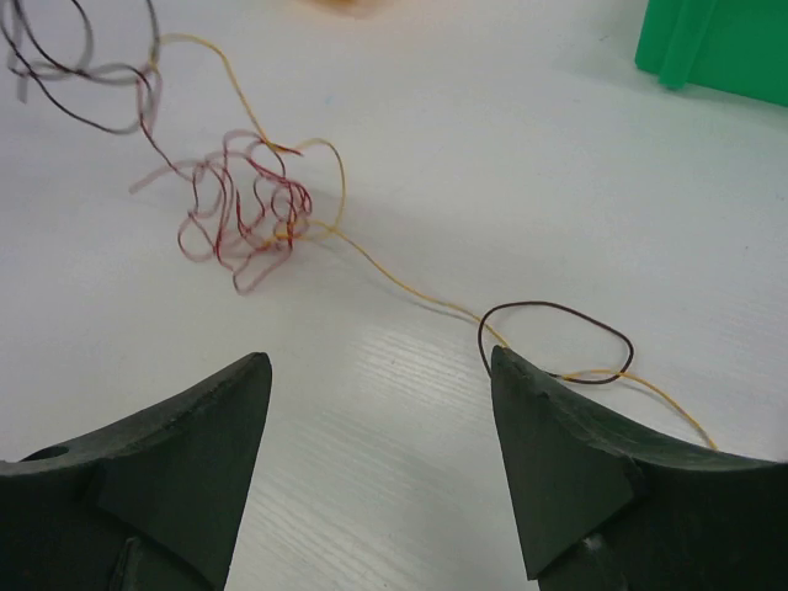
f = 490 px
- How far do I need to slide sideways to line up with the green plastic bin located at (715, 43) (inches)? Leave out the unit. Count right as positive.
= +6.8
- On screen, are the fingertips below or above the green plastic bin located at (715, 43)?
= below
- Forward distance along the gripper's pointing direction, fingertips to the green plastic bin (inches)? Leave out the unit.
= 7.1
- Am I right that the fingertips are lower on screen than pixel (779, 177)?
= yes
